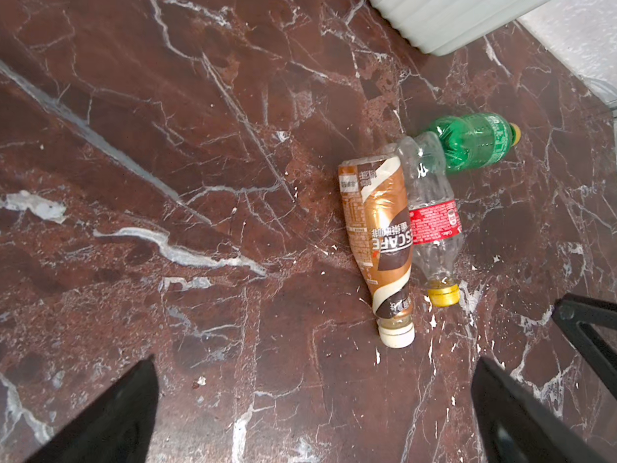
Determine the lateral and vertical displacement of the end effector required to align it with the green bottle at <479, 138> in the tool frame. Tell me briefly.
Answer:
Shift 18.3 cm right and 2.8 cm down.
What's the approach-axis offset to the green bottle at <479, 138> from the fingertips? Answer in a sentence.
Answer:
For the fingertips to be even with the green bottle at <479, 138>, the arm must advance 28.4 cm.
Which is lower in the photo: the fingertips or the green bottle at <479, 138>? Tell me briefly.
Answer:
The fingertips are lower in the photo.
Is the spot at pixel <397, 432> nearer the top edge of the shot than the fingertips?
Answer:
No.
